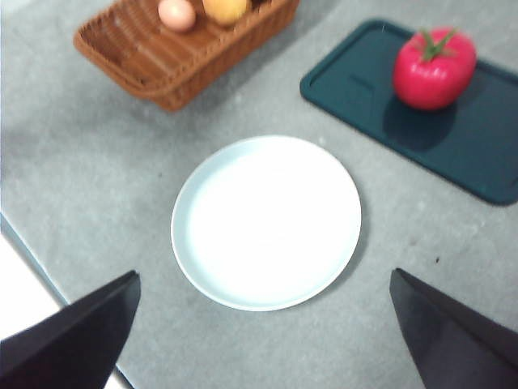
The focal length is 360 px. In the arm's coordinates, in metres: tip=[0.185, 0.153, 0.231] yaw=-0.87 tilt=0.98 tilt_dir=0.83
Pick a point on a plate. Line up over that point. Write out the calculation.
Plate: pixel (267, 219)
Going straight down, the gripper lands at: (313, 376)
Gap right in the picture ≈ -0.035 m
Gap up in the picture ≈ 0.141 m
Picture right, in the arm's axes = (cos(yaw), sin(yaw)) = (cos(-0.87), sin(-0.87)) = (0.645, -0.764)
Picture up, in the arm's axes = (-sin(yaw), cos(yaw)) = (0.764, 0.645)
Move = gap right × picture right + gap up × picture up = -0.035 × (0.645, -0.764) + 0.141 × (0.764, 0.645) = (0.085, 0.118) m
Target = tip + move = (0.185, 0.153) + (0.085, 0.118) = (0.270, 0.271) m
Distance to move = √(0.085² + 0.118²) = 0.145 m
Lined up before moving (within 0.02 m)? 0.145 ≥ 0.02, so no
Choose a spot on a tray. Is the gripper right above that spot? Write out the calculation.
Tray: pixel (466, 141)
Going straight down, the gripper lands at: (313, 376)
Gap right in the picture ≈ 0.172 m
Gap up in the picture ≈ 0.213 m
Picture right, in the arm's axes = (cos(yaw), sin(yaw)) = (cos(-0.87), sin(-0.87)) = (0.645, -0.764)
Picture up, in the arm's axes = (-sin(yaw), cos(yaw)) = (0.764, 0.645)
Move = gap right × picture right + gap up × picture up = 0.172 × (0.645, -0.764) + 0.213 × (0.764, 0.645) = (0.274, 0.006) m
Target = tip + move = (0.185, 0.153) + (0.274, 0.006) = (0.459, 0.159) m
Distance to move = √(0.274² + 0.006²) = 0.274 m
Lined up (within 0.02 m)? 0.274 ≥ 0.02, so no
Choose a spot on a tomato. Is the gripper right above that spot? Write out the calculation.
Tomato: pixel (434, 66)
Going straight down, the gripper lands at: (313, 376)
Gap right in the picture ≈ 0.139 m
Gap up in the picture ≈ 0.257 m
Picture right, in the arm's axes = (cos(yaw), sin(yaw)) = (cos(-0.87), sin(-0.87)) = (0.645, -0.764)
Picture up, in the arm's axes = (-sin(yaw), cos(yaw)) = (0.764, 0.645)
Move = gap right × picture right + gap up × picture up = 0.139 × (0.645, -0.764) + 0.257 × (0.764, 0.645) = (0.286, 0.060) m
Target = tip + move = (0.185, 0.153) + (0.286, 0.060) = (0.471, 0.213) m
Distance to move = √(0.286² + 0.060²) = 0.292 m
Lined up (within 0.02 m)? 0.292 ≥ 0.02, so no
